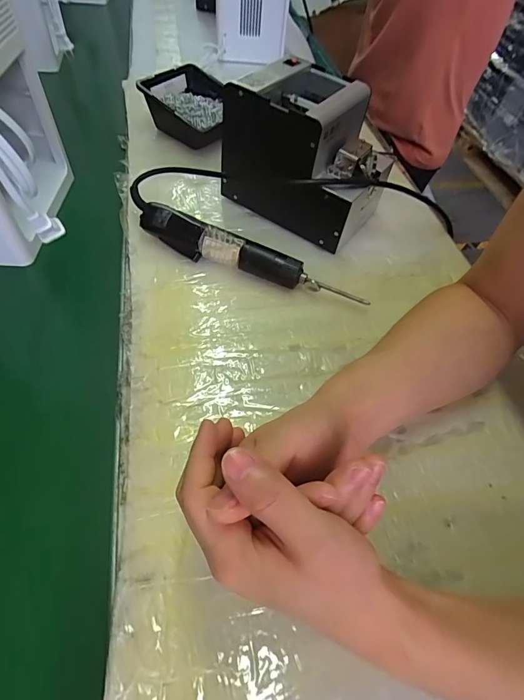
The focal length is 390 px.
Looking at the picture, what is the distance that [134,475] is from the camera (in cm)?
31.9

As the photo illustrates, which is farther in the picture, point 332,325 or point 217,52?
point 217,52

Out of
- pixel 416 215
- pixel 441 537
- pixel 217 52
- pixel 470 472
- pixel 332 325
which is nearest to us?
pixel 441 537

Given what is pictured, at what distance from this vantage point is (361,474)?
207 mm

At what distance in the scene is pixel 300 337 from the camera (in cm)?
41.4

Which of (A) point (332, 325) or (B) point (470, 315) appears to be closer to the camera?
(B) point (470, 315)

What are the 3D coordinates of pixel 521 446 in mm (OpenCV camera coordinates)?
(241, 90, 362)

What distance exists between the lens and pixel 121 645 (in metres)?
0.251

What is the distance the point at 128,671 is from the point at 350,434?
0.203 metres

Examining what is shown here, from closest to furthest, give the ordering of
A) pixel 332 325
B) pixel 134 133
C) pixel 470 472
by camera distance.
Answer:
1. pixel 470 472
2. pixel 332 325
3. pixel 134 133

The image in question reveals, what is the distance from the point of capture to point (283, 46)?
0.810 metres

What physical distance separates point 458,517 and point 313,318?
0.756 feet

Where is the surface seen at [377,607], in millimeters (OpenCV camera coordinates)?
(58, 128, 195)

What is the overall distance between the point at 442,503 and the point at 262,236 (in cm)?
36.1

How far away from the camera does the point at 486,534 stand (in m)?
0.315

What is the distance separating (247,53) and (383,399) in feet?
2.672

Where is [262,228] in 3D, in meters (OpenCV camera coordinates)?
(0.001, -0.158, 0.511)

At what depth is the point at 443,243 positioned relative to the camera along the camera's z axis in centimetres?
52.8

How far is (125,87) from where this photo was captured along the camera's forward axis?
683 millimetres

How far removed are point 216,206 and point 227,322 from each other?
197 millimetres

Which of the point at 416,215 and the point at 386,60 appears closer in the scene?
the point at 416,215

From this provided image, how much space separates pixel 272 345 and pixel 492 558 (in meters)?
0.257

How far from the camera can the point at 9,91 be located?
1.499 ft
